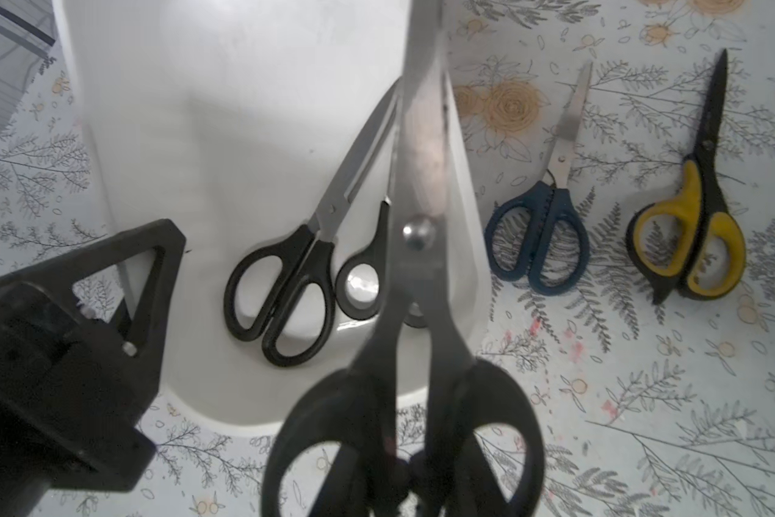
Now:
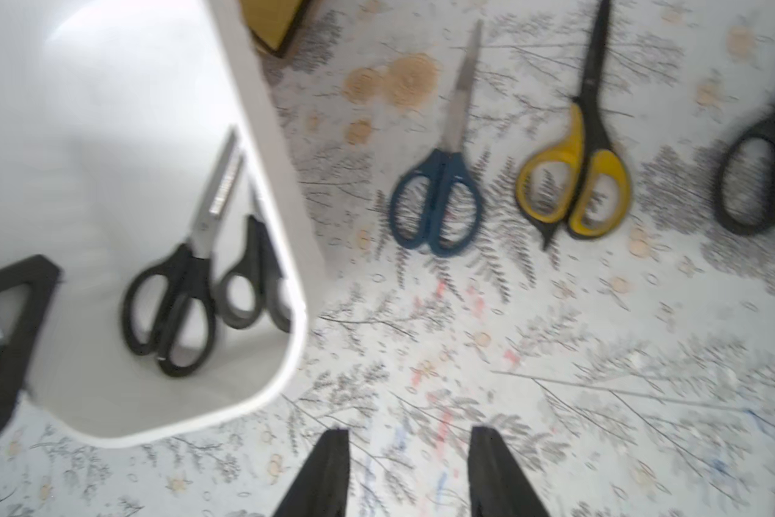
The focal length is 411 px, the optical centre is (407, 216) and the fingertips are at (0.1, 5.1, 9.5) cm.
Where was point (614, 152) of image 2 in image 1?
[729, 216]
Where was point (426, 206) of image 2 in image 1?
[528, 238]
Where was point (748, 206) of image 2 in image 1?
out of view
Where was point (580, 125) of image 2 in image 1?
[696, 183]
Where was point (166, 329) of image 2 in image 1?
[277, 315]
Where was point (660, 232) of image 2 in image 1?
[769, 302]
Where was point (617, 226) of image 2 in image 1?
[729, 289]
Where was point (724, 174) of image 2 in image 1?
out of view
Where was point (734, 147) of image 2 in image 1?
out of view
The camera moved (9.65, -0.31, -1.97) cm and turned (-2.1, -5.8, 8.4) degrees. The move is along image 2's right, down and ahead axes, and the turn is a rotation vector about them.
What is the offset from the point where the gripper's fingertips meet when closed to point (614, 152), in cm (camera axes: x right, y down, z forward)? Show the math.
Same point in image 1: (729, 216)
Lens distortion: small
With the camera's turn undone = (729, 216) rotated by (2.1, 5.8, -8.4) degrees = (798, 146)
Disparity in x = 798 − 614 = 184 px
Pixels from centre = 798 − 407 = 391 px
Depth = (focal length × move right − pixels from centre × move ahead) / disparity = (411 × 9.65 − 391 × (-1.97)) / 184 = (3966.15 − (-770.27)) / 184 = 4736.42 / 184 = 25.7 cm
Right of the camera ≈ 12.9 cm
Down from the camera ≈ -3.7 cm
From the fingertips = (right, down, depth) − fingertips = (12.9, -3.7, 25.7) − (0.1, 5.1, 9.5) = (12.8, -8.8, 16.2) cm
Would closing now pinch that exact spot? no
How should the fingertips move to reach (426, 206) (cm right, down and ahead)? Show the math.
Same point in image 1: (528, 238)
Lens distortion: small
With the camera's turn undone = (528, 238) rotated by (2.1, 5.8, -8.4) degrees = (575, 202)
Disparity in x = 575 − 426 = 149 px
Pixels from centre = 575 − 407 = 168 px
Depth = (focal length × move right − pixels from centre × move ahead) / disparity = (411 × 9.65 − 168 × (-1.97)) / 149 = (3966.15 − (-330.96)) / 149 = 4297.11 / 149 = 28.8 cm
Right of the camera = (x − centre x) × depth / focal length = (426 − 407) × 28.8 / 411 = 1.3 cm
Down from the camera = (y − centre y) × depth / focal length = (206 − 216) × 28.8 / 411 = -0.7 cm
From the fingertips = (right, down, depth) − fingertips = (1.3, -0.7, 28.8) − (0.1, 5.1, 9.5) = (1.2, -5.8, 19.3) cm
Would closing now pinch that exact spot? no
